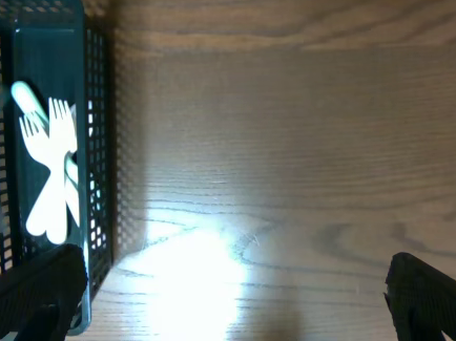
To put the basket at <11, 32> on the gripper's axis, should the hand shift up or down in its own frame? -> up
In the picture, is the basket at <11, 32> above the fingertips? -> yes
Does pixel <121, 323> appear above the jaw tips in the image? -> no
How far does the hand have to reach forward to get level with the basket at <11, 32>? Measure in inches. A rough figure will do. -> 11 inches
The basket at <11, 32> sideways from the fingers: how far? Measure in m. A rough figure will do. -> left 0.23 meters
